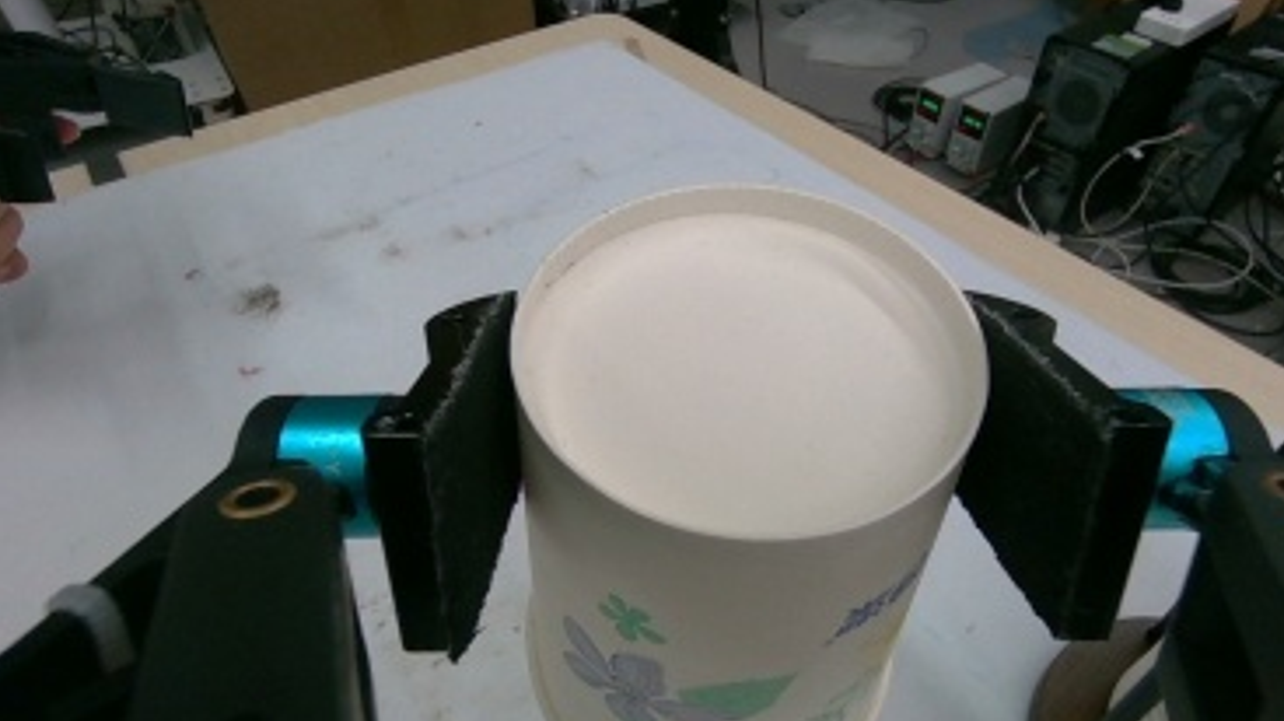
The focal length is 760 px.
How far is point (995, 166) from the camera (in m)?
1.71
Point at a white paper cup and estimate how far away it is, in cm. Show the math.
Position in the image: (750, 351)
Endpoints: (526, 498), (946, 498)
Span in the image = 946 - 526 = 420 px
Real span: about 4.9 cm
Depth = focal length * real span / span in the image = 760 * 4.9 / 420 = 8.9 cm
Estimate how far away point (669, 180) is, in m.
0.49
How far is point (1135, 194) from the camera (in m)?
1.60
